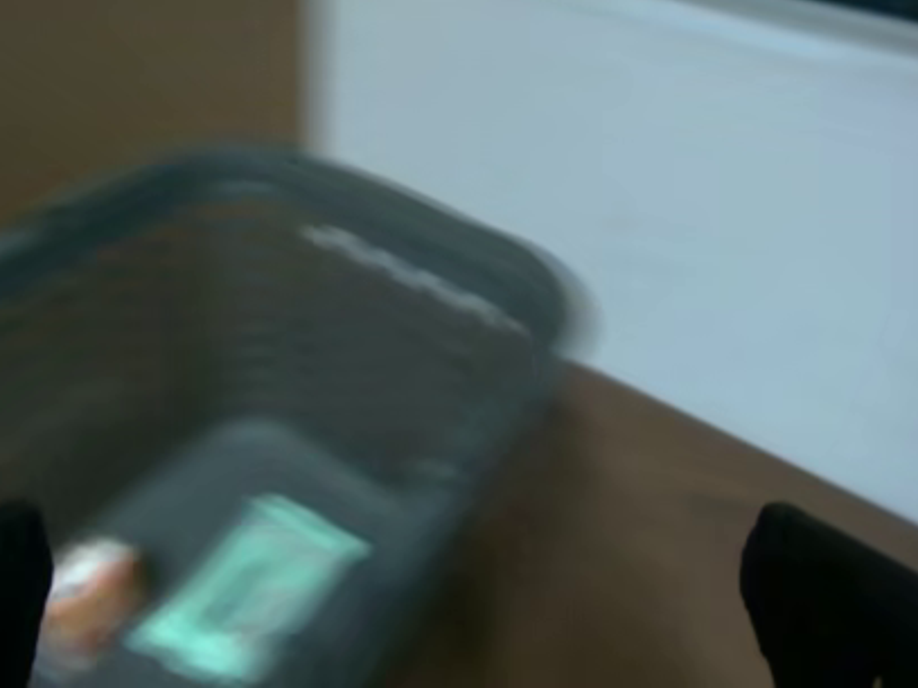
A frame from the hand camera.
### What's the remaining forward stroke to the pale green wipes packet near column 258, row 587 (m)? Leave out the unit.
0.276

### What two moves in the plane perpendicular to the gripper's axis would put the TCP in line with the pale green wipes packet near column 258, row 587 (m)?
0.088 left; 0.325 down

